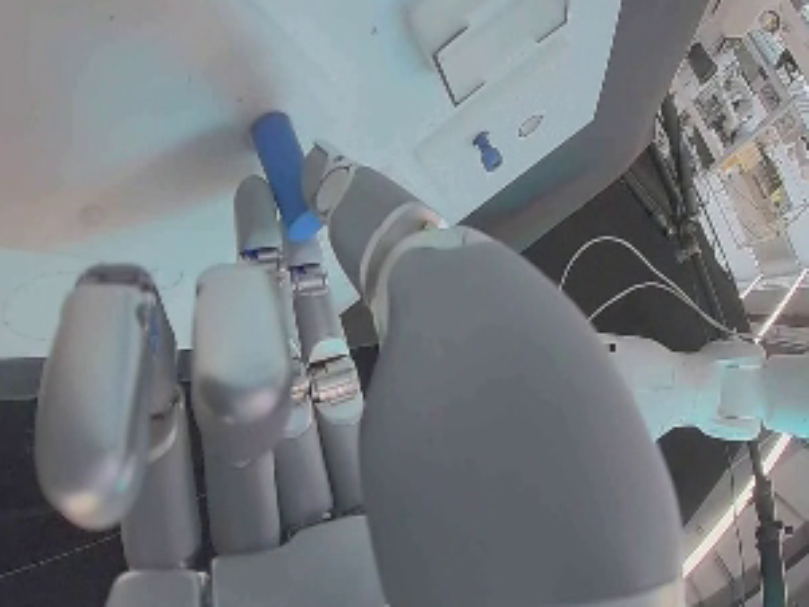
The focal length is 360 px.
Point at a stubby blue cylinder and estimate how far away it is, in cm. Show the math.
Position in the image: (275, 135)
Endpoints: (267, 114), (307, 236)
Size in pixels = sqrt((307 - 267)^2 + (236 - 114)^2) = 128 px
Actual size ≈ 4.6 cm
Depth = focal length * actual size / size in pixels = 360 * 4.6 / 128 = 12.9 cm
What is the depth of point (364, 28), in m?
0.13
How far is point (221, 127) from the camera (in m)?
0.13
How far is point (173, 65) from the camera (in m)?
0.10
